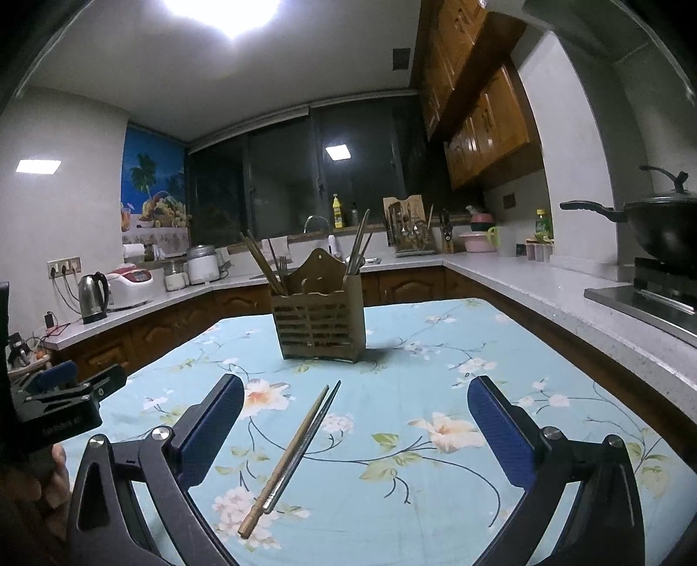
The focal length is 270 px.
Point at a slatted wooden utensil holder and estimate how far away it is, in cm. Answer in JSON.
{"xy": [323, 325], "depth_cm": 43.3}
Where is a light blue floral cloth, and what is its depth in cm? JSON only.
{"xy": [397, 478], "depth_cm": 18.2}
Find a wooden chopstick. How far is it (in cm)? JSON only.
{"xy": [306, 423], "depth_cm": 27.3}
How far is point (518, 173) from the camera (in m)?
1.18
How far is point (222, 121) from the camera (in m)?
1.88
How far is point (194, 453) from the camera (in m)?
0.06
